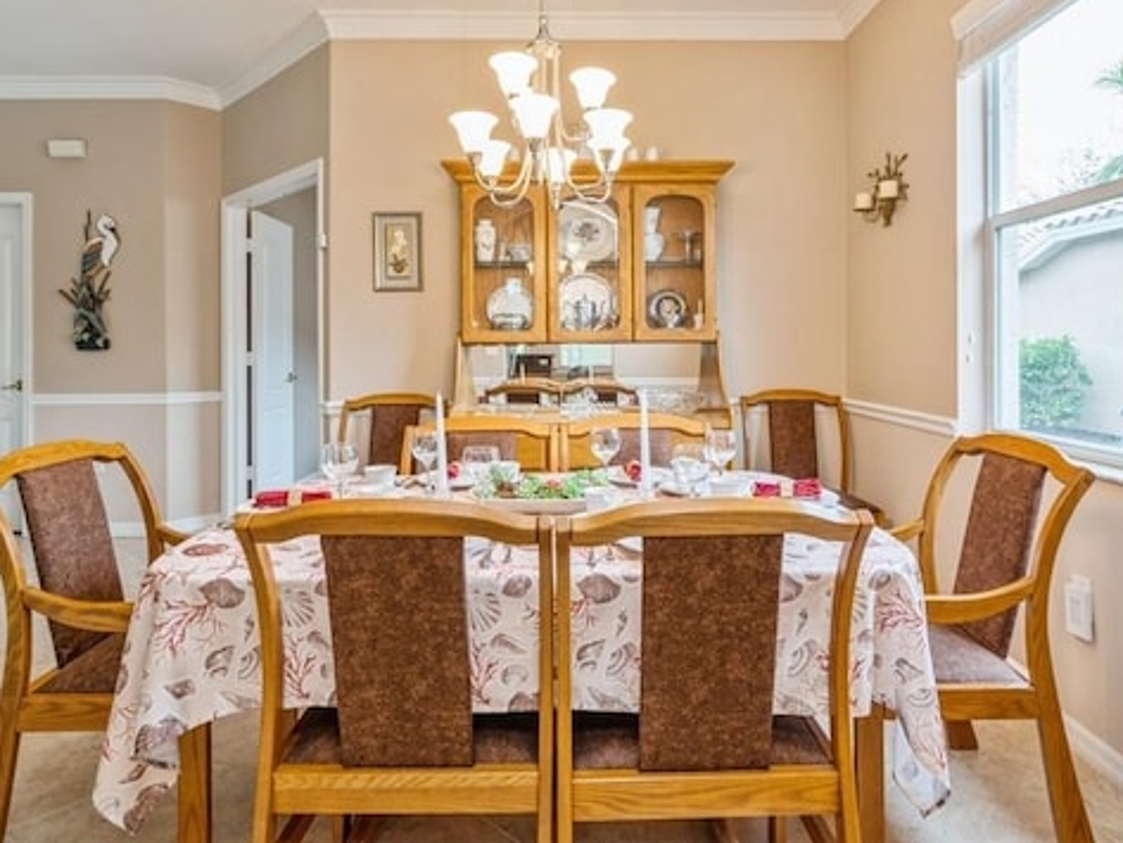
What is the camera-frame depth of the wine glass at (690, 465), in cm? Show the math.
Edges: (684, 442), (691, 495)
Actual span across the view ≈ 13.9 cm
Span in the image = √((691 − 684)² + (495 − 442)²) = 53 px
Focal length ≈ 720 px
Depth = focal length × actual span / span in the image = 720 × 13.9 / 53 = 188.8 cm
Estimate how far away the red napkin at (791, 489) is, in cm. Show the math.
Edges: (752, 487), (821, 489)
Actual span across the view ≈ 17.4 cm
Span in the image = √((821 − 752)² + (489 − 487)²) = 69 px
Depth = focal length × actual span / span in the image = 720 × 17.4 / 69 = 181.6 cm
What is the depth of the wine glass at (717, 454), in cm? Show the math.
Edges: (719, 429), (719, 474)
Actual span across the view ≈ 12.0 cm
Span in the image = 474 − 429 = 45 px
Depth = focal length × actual span / span in the image = 720 × 12.0 / 45 = 192.0 cm
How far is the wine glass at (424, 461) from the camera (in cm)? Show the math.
Edges: (435, 430), (435, 491)
Actual span across the view ≈ 16.1 cm
Span in the image = 491 − 430 = 61 px
Depth = focal length × actual span / span in the image = 720 × 16.1 / 61 = 190.0 cm
